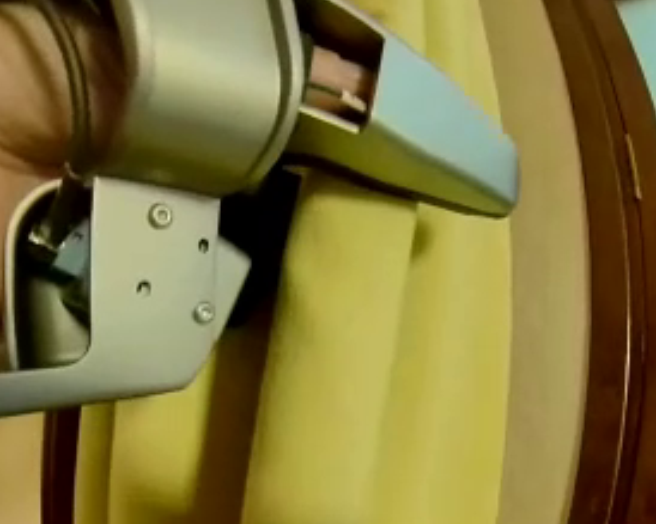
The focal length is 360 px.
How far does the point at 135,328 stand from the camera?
6.9cm

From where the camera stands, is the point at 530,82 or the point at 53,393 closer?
the point at 53,393

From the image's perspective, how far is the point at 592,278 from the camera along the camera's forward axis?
0.26 metres

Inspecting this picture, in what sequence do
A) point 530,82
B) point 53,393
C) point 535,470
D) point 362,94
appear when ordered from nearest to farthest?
point 53,393
point 362,94
point 535,470
point 530,82

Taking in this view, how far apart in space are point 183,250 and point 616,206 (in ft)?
1.09

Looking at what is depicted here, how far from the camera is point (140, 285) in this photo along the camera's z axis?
0.07 metres

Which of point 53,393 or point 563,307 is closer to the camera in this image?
point 53,393

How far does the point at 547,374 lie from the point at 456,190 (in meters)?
0.23

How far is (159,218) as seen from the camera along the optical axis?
0.247 feet

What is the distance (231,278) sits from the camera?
8.9cm

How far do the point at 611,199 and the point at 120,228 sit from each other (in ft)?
1.14

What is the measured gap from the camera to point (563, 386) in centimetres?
24.7

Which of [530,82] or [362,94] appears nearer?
[362,94]

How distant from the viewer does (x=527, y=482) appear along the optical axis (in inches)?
9.13

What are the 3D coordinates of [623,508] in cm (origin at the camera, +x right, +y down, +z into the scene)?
(22.1, 16.0, 17.8)

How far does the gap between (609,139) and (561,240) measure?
0.11 meters

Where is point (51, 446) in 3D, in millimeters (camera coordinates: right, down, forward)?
(-288, 171, 279)

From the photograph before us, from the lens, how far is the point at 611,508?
0.18m

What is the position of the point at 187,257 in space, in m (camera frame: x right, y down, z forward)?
(-0.031, -0.002, 0.079)

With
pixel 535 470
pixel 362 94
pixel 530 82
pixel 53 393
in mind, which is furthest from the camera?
pixel 530 82

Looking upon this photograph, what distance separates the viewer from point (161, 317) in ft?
0.24

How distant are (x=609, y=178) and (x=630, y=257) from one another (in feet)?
0.24

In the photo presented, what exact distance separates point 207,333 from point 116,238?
2.8cm
